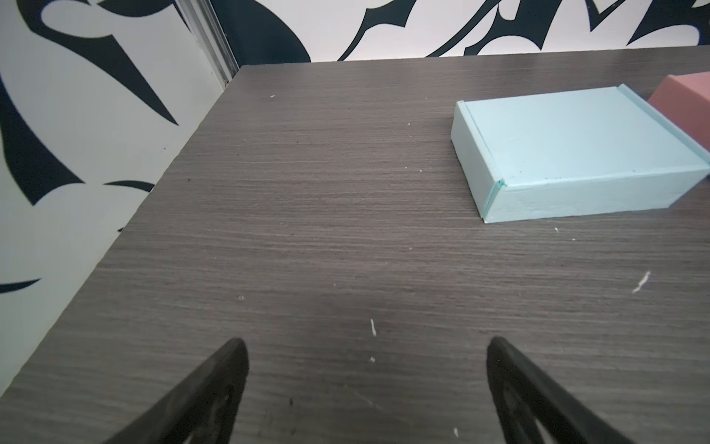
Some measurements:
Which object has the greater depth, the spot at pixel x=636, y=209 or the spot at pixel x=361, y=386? the spot at pixel x=636, y=209
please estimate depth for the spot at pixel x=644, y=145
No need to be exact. ~7 in
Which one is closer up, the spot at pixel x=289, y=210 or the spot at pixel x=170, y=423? the spot at pixel x=170, y=423
